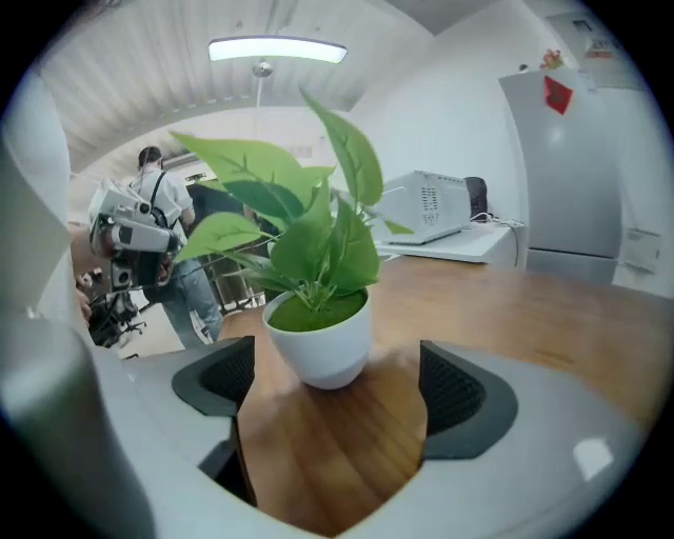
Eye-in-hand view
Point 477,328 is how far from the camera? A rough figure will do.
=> 14 cm
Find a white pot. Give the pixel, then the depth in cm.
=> 322,342, 10 cm
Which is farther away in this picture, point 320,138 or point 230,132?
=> point 320,138
